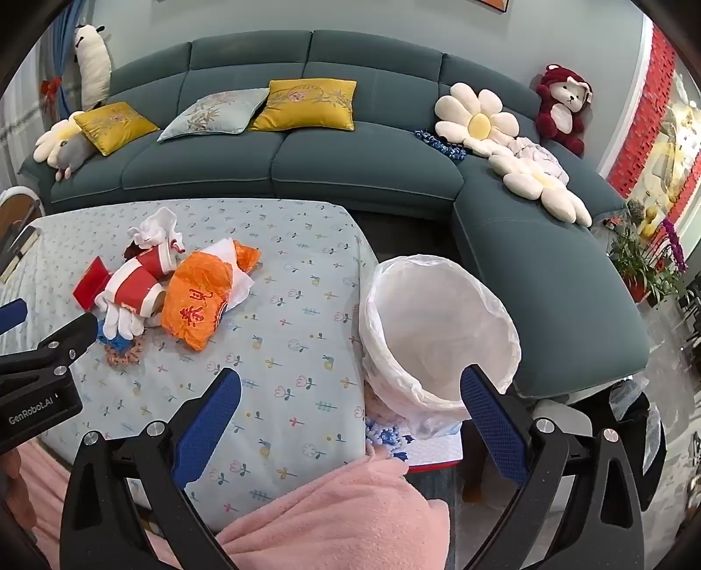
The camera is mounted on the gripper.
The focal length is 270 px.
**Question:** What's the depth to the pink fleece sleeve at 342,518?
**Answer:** From the viewpoint of this photo, the pink fleece sleeve at 342,518 is 178 mm away.

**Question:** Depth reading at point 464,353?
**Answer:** The estimated depth of point 464,353 from the camera is 489 mm.

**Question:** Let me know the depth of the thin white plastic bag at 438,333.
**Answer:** The thin white plastic bag at 438,333 lies at roughly 534 mm from the camera.

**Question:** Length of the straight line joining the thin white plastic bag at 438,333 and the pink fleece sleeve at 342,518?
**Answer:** The distance from the thin white plastic bag at 438,333 to the pink fleece sleeve at 342,518 is 418 mm.

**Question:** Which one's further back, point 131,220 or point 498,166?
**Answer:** Of the pair point 131,220 and point 498,166, the one farther out is point 498,166.

